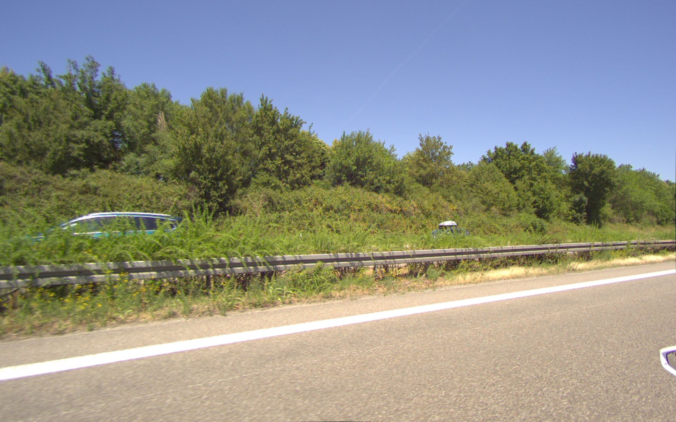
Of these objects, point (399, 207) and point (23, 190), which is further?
point (399, 207)

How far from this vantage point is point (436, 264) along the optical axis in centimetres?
957

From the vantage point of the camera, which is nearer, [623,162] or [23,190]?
[23,190]

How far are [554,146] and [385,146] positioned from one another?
118 ft

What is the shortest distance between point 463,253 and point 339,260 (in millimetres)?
4142

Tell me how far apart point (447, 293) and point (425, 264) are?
104 inches

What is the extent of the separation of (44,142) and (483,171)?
2015 inches

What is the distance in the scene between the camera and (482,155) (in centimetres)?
5908

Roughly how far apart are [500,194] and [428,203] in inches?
522

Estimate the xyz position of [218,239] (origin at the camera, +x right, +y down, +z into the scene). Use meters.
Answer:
(-2.24, 0.46, 6.35)

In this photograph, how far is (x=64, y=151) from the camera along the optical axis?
82.8ft

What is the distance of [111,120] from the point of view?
28.5m

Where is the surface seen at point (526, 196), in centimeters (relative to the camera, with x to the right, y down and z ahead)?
(2779, -249, 5195)

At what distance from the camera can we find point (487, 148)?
59058 millimetres

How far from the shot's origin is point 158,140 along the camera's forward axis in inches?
1206

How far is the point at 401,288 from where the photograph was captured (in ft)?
24.5

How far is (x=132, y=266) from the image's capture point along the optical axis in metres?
5.72

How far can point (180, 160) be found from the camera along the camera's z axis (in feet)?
90.3

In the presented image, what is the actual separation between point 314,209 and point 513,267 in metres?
25.2

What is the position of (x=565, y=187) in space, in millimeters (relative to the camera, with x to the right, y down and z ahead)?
(37989, -4218, 58496)

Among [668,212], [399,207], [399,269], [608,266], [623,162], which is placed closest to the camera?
[399,269]

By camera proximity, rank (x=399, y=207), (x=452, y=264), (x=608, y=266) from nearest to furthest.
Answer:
(x=452, y=264) → (x=608, y=266) → (x=399, y=207)

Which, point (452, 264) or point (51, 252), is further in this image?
point (452, 264)
